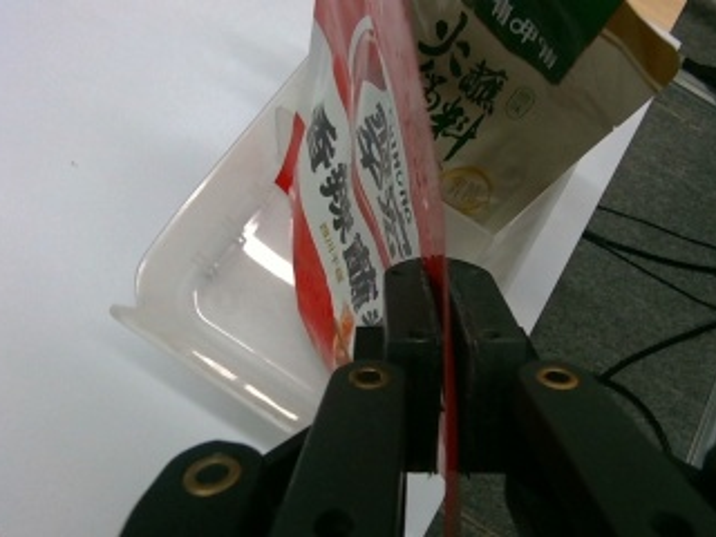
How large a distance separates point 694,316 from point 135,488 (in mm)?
1080

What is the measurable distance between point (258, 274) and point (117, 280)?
76 millimetres

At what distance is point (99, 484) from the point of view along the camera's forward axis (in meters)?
0.25

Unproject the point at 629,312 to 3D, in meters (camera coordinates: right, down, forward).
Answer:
(0.559, 0.089, 0.958)

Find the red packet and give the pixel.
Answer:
(365, 168)

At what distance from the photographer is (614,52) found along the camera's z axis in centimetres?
15.1

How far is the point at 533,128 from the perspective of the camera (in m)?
0.20

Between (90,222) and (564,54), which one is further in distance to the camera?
(90,222)

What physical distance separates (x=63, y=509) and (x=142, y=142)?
20.1 cm

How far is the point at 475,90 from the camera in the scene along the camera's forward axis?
210 mm

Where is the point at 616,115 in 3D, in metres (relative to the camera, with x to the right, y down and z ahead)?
(0.093, -0.055, 0.167)

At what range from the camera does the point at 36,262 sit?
0.28m

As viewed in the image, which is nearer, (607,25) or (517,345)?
(517,345)

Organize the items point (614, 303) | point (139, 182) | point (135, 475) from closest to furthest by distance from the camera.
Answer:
point (135, 475)
point (139, 182)
point (614, 303)

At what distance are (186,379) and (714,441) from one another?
41.28 inches

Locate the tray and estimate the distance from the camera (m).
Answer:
(220, 294), 0.277 m

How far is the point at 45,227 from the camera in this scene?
28.2 cm

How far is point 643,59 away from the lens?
0.14 meters

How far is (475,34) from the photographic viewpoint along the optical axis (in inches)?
7.57
